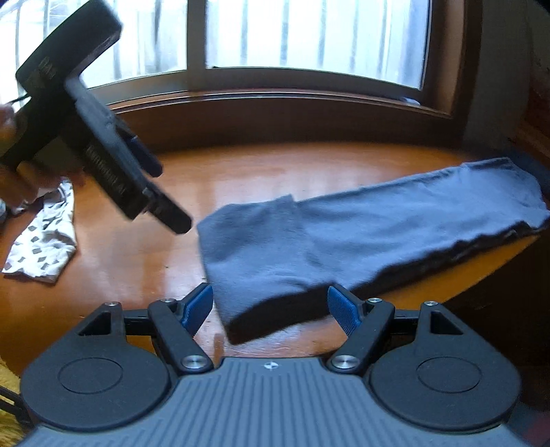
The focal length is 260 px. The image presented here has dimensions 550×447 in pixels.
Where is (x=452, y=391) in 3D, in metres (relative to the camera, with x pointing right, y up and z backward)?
(0.042, -0.037, -0.043)

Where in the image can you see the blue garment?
[344,234]

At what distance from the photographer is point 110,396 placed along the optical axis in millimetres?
42

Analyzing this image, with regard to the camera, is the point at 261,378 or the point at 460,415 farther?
the point at 261,378

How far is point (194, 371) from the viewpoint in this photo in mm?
56

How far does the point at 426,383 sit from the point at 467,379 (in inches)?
0.51

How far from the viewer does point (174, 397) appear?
0.046 meters

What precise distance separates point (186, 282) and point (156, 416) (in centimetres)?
15.1

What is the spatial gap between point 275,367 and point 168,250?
0.599ft

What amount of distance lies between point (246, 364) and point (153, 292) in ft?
0.468

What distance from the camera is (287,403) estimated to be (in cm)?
4.8

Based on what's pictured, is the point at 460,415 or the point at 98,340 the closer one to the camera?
the point at 460,415

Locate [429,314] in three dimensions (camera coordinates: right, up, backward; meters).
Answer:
(0.055, -0.028, -0.079)

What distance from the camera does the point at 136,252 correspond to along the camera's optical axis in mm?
208

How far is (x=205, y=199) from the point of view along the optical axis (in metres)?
0.287

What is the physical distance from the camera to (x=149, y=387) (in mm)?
48

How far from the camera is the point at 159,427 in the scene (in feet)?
0.122

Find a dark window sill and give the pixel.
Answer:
[275,103]
